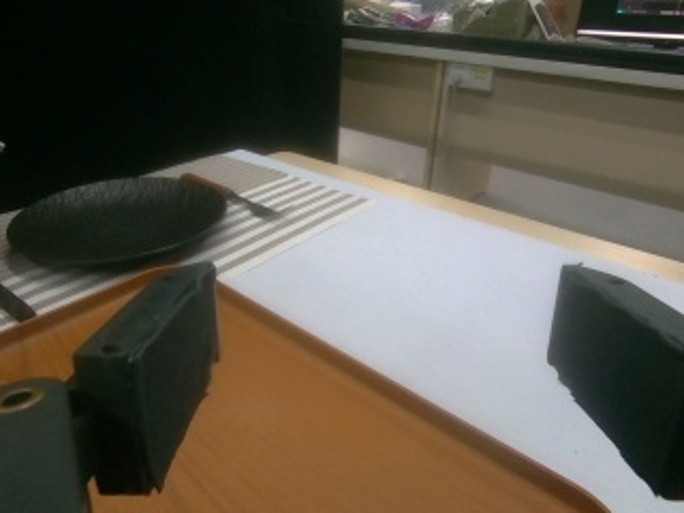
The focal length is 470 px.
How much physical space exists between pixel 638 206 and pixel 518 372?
0.836 meters

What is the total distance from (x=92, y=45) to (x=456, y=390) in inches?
25.46

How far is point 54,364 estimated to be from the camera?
31.6cm

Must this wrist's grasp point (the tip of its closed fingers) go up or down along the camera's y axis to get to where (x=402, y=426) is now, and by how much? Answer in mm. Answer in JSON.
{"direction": "down", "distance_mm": 96}

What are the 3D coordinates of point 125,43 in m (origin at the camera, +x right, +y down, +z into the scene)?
(-0.311, -0.305, 0.662)

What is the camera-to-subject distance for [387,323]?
1.243ft

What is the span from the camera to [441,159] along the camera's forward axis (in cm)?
121.0

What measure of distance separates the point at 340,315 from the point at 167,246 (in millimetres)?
176

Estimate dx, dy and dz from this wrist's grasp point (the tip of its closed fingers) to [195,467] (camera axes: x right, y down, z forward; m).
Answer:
(-0.089, 0.109, 0.140)

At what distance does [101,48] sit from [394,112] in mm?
777

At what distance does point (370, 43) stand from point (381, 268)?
0.916 m

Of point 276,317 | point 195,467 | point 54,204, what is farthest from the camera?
point 54,204

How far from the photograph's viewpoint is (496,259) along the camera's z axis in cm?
47.5

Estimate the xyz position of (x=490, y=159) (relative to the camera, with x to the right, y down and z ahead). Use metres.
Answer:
(0.360, -0.236, 1.125)

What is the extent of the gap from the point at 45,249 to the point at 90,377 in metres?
0.448

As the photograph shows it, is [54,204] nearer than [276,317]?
No

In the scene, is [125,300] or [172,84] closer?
[125,300]

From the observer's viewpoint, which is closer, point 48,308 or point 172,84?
point 48,308

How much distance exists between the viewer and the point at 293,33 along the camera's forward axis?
90.1cm

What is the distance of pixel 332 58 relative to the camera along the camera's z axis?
0.932 m

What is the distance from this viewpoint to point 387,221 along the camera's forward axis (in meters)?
0.550

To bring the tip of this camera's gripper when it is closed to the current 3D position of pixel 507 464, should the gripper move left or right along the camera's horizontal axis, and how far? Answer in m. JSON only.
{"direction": "right", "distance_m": 0.083}

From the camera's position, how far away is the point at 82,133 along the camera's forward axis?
65.3cm

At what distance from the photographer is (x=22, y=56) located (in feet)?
1.886

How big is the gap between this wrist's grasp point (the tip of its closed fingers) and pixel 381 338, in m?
0.257

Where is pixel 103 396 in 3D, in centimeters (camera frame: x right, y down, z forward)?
(-3.2, 1.9, 6.1)

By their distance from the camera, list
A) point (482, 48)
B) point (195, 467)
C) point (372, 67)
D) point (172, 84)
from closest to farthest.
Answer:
point (195, 467)
point (172, 84)
point (482, 48)
point (372, 67)
